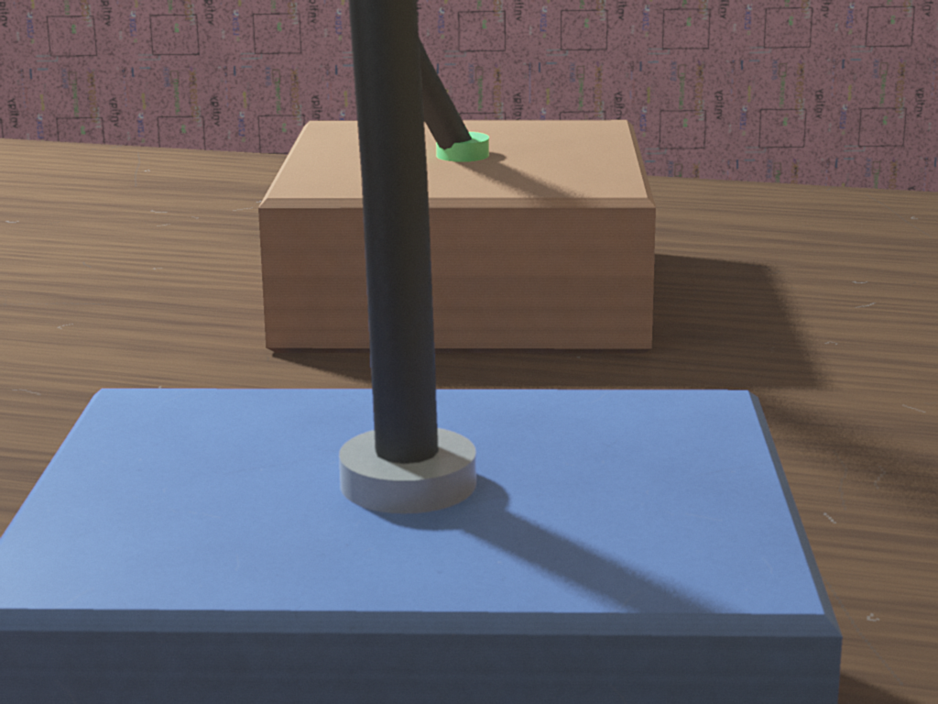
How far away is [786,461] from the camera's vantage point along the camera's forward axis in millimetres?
360

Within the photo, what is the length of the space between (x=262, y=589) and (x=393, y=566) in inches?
0.68

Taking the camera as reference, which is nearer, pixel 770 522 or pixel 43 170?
pixel 770 522

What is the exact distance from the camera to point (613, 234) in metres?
0.411

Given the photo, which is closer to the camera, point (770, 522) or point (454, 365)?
point (770, 522)

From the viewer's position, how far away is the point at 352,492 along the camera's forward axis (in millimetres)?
234

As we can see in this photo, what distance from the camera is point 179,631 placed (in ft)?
0.673

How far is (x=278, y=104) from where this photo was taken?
324.6cm

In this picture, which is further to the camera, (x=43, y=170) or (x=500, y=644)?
(x=43, y=170)

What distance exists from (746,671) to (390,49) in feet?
0.300

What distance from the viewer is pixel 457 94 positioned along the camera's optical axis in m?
3.244

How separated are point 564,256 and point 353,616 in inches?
8.62

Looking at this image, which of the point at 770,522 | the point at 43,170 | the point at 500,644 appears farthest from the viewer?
the point at 43,170

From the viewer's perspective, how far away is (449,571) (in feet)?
0.706

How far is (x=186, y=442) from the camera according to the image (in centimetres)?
25.5

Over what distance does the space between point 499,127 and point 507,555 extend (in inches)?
11.06

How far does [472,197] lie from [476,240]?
1.1 cm

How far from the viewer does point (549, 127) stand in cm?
48.4

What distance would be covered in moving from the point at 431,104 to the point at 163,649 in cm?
25.3

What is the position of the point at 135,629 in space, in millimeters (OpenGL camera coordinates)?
(-41, -34, -205)

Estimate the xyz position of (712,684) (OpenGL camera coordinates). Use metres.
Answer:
(0.030, -0.041, -0.205)

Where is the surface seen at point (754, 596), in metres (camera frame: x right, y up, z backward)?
(0.035, -0.030, -0.208)

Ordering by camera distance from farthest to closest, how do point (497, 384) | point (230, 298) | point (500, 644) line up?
point (230, 298)
point (497, 384)
point (500, 644)
